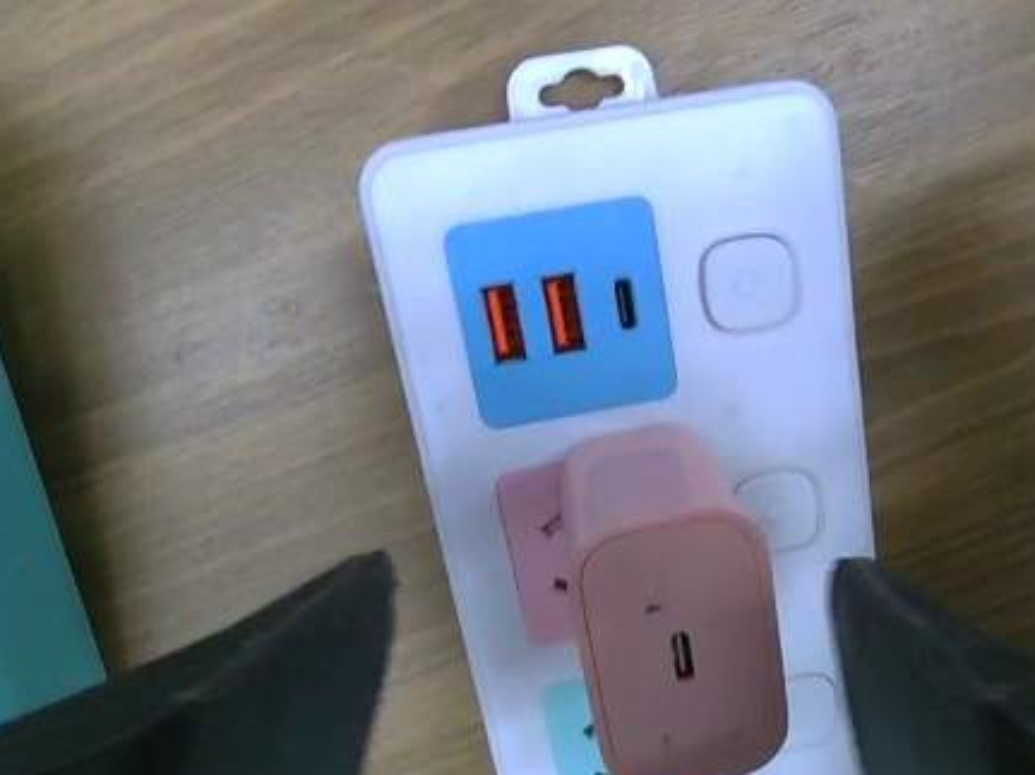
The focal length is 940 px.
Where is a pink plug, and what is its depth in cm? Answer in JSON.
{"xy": [675, 622], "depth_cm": 12.4}
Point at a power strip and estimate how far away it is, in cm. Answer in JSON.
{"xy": [623, 265], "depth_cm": 15.2}
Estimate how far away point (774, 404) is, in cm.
16.2
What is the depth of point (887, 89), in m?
0.180
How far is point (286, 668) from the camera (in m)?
0.106
